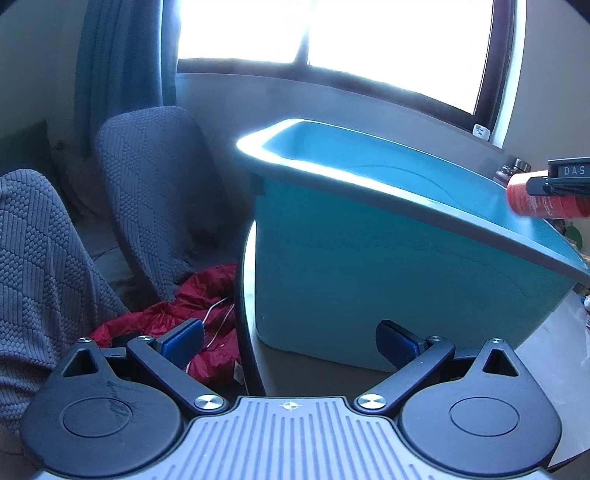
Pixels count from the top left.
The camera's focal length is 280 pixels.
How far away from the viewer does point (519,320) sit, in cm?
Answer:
16.5 cm
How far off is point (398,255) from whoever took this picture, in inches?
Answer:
6.0 in
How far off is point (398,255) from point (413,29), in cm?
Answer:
111.3 cm
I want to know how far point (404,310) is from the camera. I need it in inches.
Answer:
7.1 in
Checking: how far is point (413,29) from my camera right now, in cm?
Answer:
72.9 cm
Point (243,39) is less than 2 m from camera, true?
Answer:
Yes
